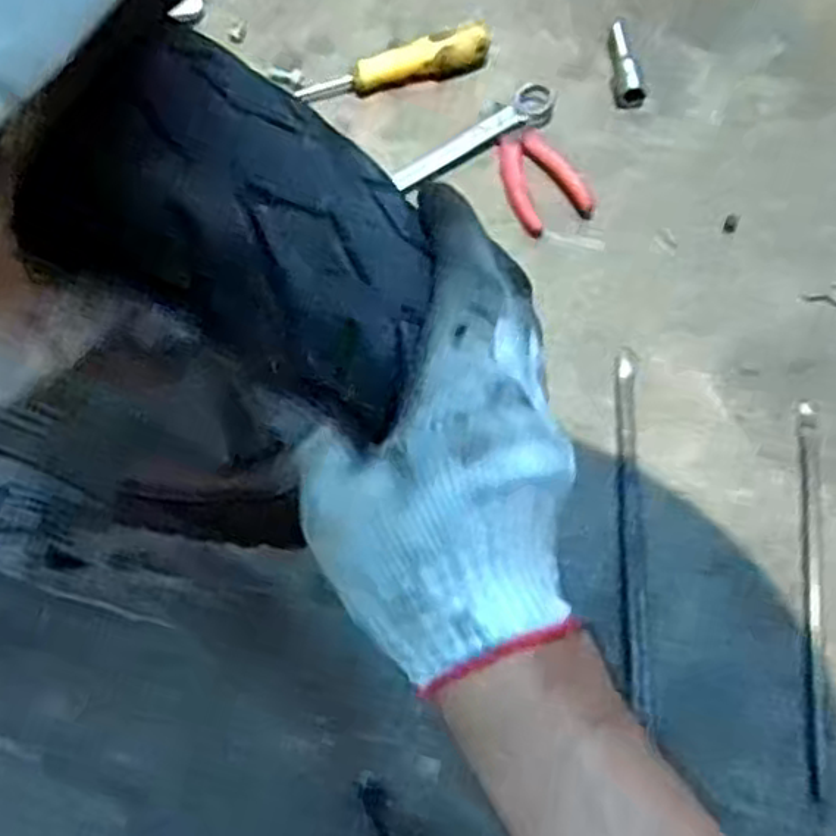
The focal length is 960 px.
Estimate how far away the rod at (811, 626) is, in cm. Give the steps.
Opposite edges: (806, 403), (819, 802)
Physical size ≈ 24.9 cm
Size in the image = √((819 - 806)² + (802 - 403)²) = 399 px
Distance = focal length × physical size / size in the image = 960 × 24.9 / 399 = 59.9 cm
